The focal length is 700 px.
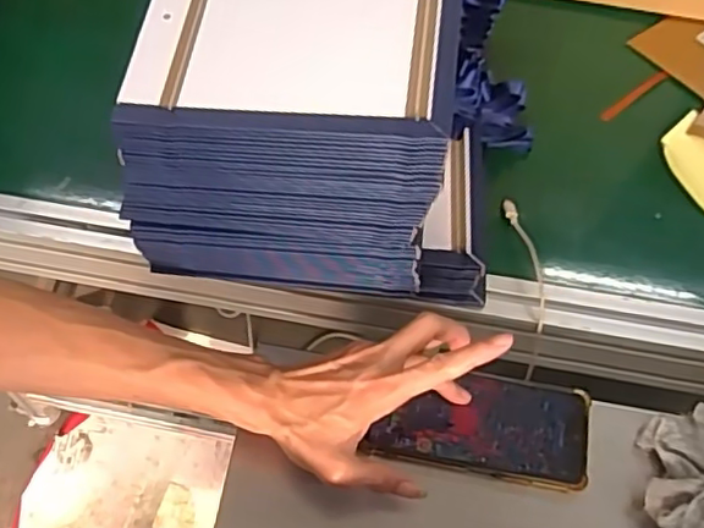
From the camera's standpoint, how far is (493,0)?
55.7 centimetres

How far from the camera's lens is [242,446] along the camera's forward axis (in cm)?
55.2

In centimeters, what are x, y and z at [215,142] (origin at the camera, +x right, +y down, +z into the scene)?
(-8.9, -7.4, 45.0)

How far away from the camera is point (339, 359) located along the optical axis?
0.492 meters

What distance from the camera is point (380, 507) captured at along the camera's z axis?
1.764ft

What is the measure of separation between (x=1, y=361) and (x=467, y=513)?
0.354m

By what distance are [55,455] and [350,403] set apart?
950 mm

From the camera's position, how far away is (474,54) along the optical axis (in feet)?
1.949

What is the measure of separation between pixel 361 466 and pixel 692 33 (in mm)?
616

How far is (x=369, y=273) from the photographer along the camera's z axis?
530 mm

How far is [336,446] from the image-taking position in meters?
0.463

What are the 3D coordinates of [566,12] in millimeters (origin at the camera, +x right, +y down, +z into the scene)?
(226, -267, 847)

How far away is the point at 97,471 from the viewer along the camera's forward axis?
1202 millimetres

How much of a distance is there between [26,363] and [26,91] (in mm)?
440

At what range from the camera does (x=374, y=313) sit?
0.653 m

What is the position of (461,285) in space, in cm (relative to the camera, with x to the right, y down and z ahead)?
(8.8, 2.2, 61.3)

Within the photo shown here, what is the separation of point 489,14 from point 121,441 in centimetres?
99.4

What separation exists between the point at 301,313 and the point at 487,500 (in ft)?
0.815
